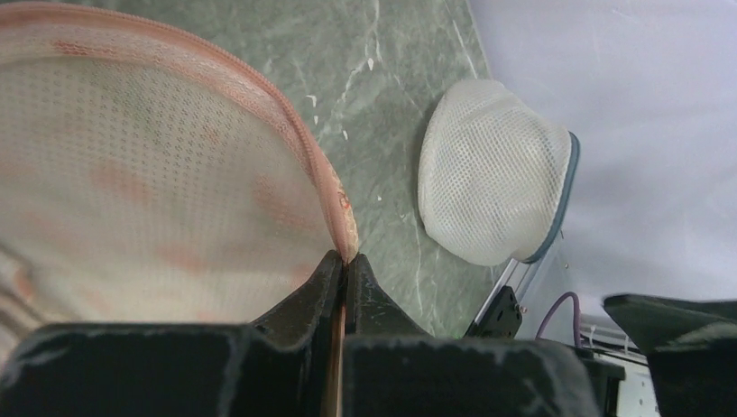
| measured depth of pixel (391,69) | 368mm |
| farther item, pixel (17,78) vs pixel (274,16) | pixel (274,16) |
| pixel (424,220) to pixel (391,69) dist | 146mm |
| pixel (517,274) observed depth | 535mm |
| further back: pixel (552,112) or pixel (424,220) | pixel (552,112) |
